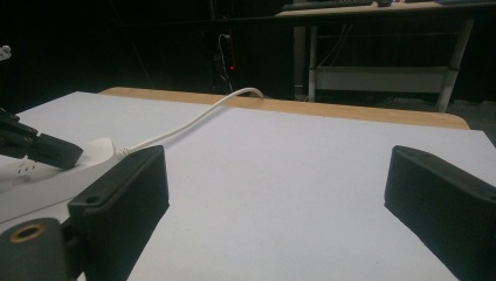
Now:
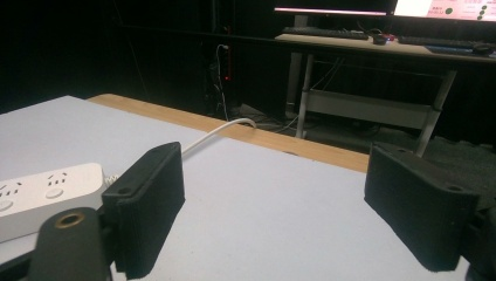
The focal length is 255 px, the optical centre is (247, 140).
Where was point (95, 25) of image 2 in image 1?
[96, 28]
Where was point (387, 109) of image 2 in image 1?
[400, 76]
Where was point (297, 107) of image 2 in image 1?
[306, 87]
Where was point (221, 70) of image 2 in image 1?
[226, 60]
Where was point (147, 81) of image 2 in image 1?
[154, 78]
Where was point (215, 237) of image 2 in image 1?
[230, 191]
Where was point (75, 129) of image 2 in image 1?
[86, 117]
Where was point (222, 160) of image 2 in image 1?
[232, 127]
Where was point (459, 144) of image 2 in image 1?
[482, 105]
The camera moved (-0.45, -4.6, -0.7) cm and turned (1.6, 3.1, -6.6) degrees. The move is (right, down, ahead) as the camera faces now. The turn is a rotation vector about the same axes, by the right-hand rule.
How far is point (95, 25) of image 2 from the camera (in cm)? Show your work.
Match in image 1: (96, 28)
Lens distortion: small
With the camera's turn undone = (96, 28) rotated by (-1.6, -3.1, 6.6) degrees = (93, 15)
Parallax in y = 15 − 25 = -10 px
Pixels from centre = 15 − 140 = -125 px
Depth = (focal length × move down − pixels from centre × move ahead) / parallax = (255 × (-4.6) − (-125) × (-0.7)) / (-10) = (-1173 − 87.5) / (-10) = -1260.5 / (-10) = 126.0 cm
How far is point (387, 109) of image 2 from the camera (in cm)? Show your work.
Match in image 1: (400, 76)
Lens distortion: small
With the camera's turn undone = (400, 76) rotated by (-1.6, -3.1, 6.6) degrees = (387, 102)
Parallax in y = 102 − 109 = -7 px, too small to triangulate
Depth by eye ≈ 170.8 cm
